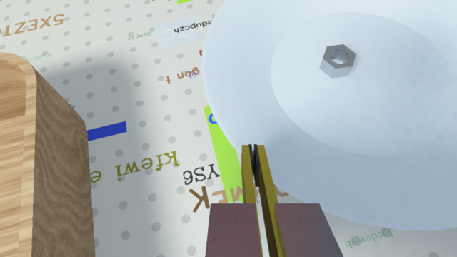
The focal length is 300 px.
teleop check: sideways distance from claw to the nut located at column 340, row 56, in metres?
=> Around 0.064 m right.
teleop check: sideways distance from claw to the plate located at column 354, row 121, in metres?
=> Around 0.065 m right.
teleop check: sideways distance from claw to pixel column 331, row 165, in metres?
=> Around 0.045 m right.
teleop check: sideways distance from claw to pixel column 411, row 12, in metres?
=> Around 0.121 m right.
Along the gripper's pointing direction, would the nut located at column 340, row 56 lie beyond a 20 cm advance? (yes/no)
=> no
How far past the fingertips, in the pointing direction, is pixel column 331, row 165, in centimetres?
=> Still 1.9 cm.
